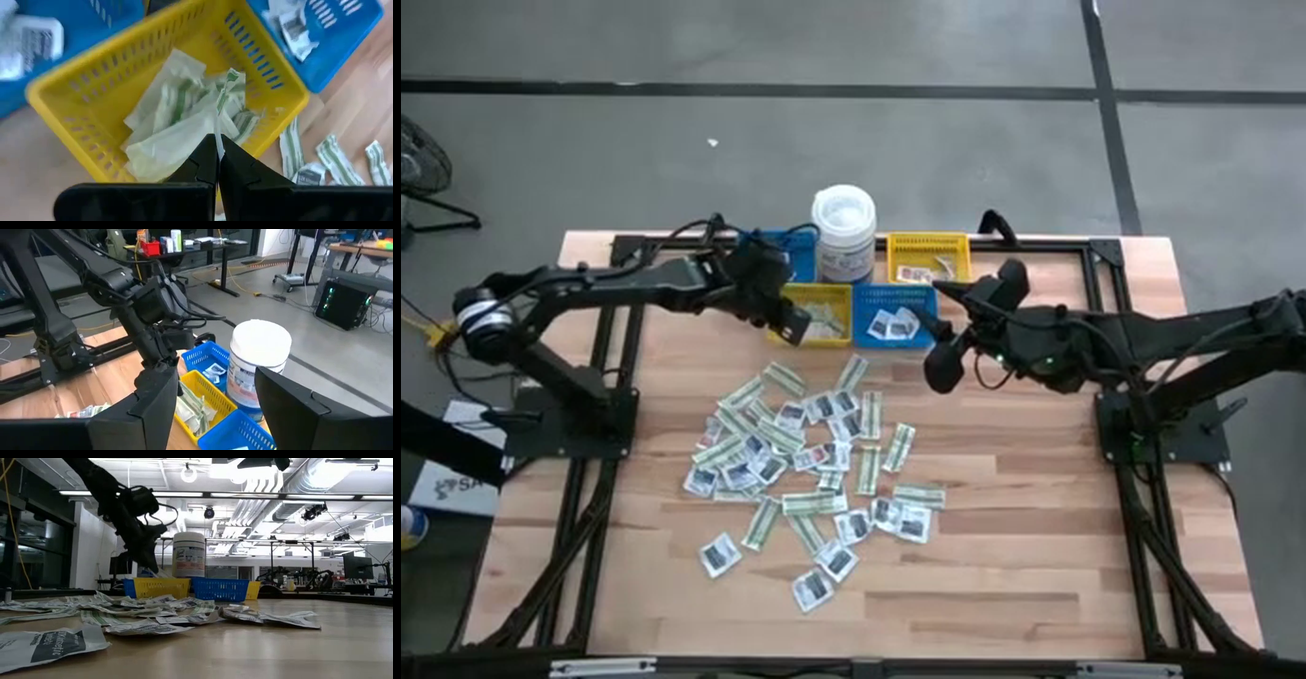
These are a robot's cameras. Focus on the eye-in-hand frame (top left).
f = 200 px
The z-distance from the camera to pixel (359,174) is 25cm.
A string stretched from the yellow bin @ (73,116) to pixel (124,175) would measure 5cm.
In this photo, of the yellow bin @ (73,116) and pixel (278,171), the more distant one is pixel (278,171).
For pixel (124,175) versus pixel (57,77), closer to the camera is pixel (57,77).
The vector from pixel (57,77) to pixel (278,171) has a length of 20cm.
The estimated depth of pixel (340,51) from the camera is 19cm.
